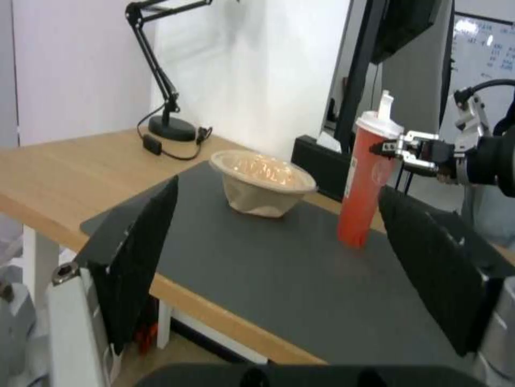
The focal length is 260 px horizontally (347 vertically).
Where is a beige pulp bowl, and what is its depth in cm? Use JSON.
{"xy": [263, 186], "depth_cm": 45.2}
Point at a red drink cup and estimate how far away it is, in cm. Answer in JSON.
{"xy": [369, 170], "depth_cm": 47.3}
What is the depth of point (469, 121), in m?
0.424
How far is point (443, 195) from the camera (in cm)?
262.4
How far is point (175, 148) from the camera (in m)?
0.737
